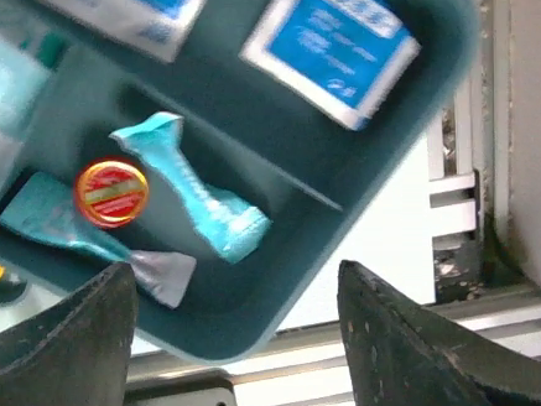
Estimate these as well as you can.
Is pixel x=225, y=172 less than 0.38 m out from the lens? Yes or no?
yes
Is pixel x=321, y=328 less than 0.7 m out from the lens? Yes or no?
yes
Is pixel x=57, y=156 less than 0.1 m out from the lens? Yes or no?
no
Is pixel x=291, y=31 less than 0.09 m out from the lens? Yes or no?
no
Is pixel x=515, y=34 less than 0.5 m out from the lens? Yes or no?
yes
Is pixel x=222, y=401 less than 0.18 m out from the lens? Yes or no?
no
